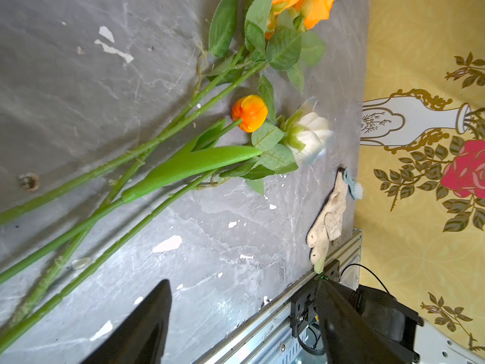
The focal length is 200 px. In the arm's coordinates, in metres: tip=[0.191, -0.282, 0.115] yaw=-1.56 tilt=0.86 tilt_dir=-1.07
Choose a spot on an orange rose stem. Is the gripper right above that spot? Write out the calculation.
Orange rose stem: at (15, 332)
Going straight down, the gripper lands at: (147, 231)
Error right in the picture: about -0.077 m
Error up in the picture: about -0.034 m
Picture right, in the arm's axes = (cos(yaw), sin(yaw)) = (cos(-1.56), sin(-1.56)) = (0.011, -1.000)
Picture up, in the arm's axes = (-sin(yaw), cos(yaw)) = (1.000, 0.011)
Move = error right * picture right + error up * picture up = -0.077 * (0.011, -1.000) + (-0.034) * (1.000, 0.011) = (-0.035, 0.077) m
New position = tip + move = (0.191, -0.282) + (-0.035, 0.077) = (0.156, -0.205) m
Length of the move = sqrt((-0.035)^2 + 0.077^2) = 0.085 m
Lined up (within 0.02 m)? 0.085 >= 0.02, so no
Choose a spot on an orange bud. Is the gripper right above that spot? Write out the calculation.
Orange bud: at (250, 109)
Going straight down, the gripper lands at: (147, 231)
Error right in the picture: about 0.098 m
Error up in the picture: about 0.104 m
Picture right, in the arm's axes = (cos(yaw), sin(yaw)) = (cos(-1.56), sin(-1.56)) = (0.011, -1.000)
Picture up, in the arm's axes = (-sin(yaw), cos(yaw)) = (1.000, 0.011)
Move = error right * picture right + error up * picture up = 0.098 * (0.011, -1.000) + 0.104 * (1.000, 0.011) = (0.105, -0.097) m
New position = tip + move = (0.191, -0.282) + (0.105, -0.097) = (0.296, -0.379) m
Length of the move = sqrt(0.105^2 + (-0.097)^2) = 0.143 m
Lined up (within 0.02 m)? 0.143 >= 0.02, so no
